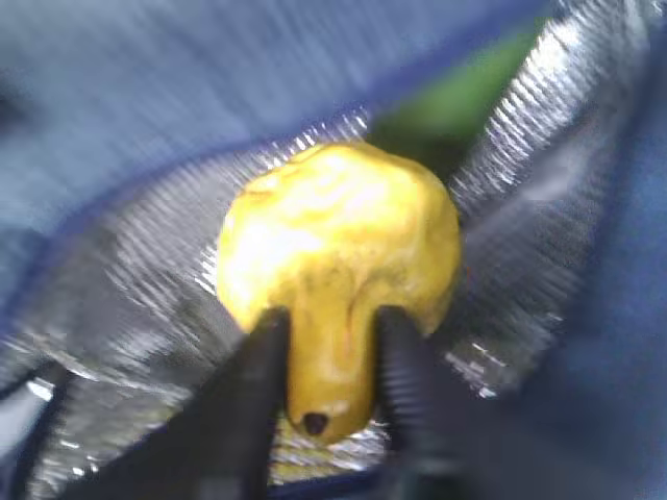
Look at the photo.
How far up or down in the gripper frame must the TCP shift to be aligned with the pear located at (339, 251) (m)? Use a full sentence.
The vertical component of the pear located at (339, 251)'s offset from the gripper axis, in the wrist image, is 0.022 m up.
How far left or right should I steer the arm to line up with the pear located at (339, 251) (m)? Use a full sentence.
Compared with the fingertips, the pear located at (339, 251) sits off to the side by 0.002 m to the right.
